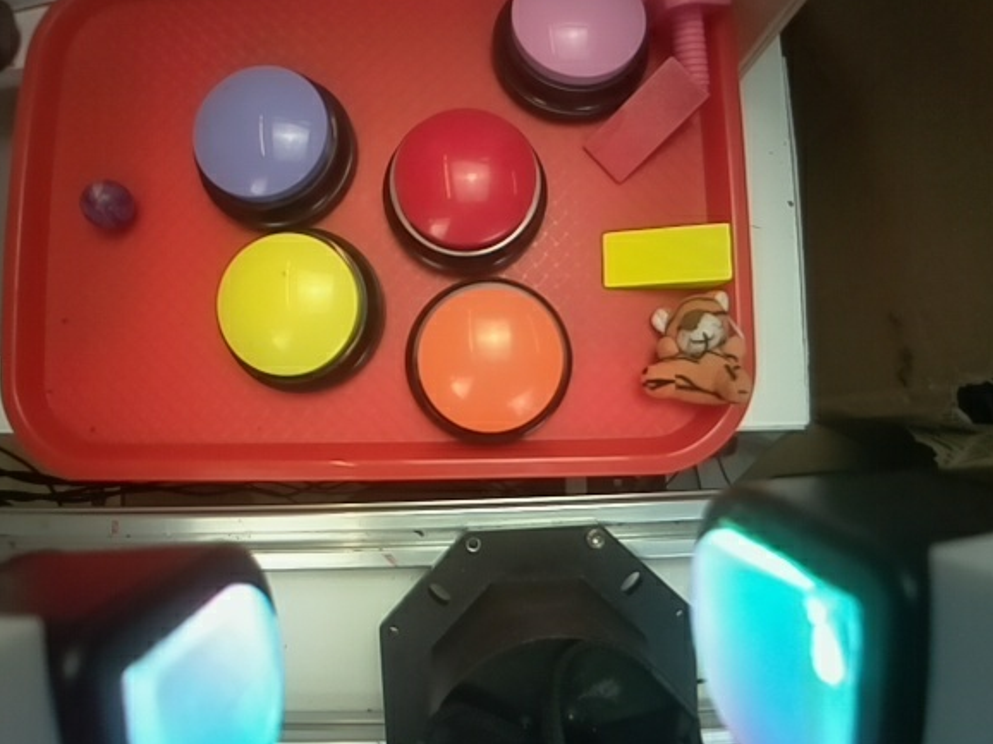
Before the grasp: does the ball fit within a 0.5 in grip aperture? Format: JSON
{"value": false}
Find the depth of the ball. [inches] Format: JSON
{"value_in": 11.3}
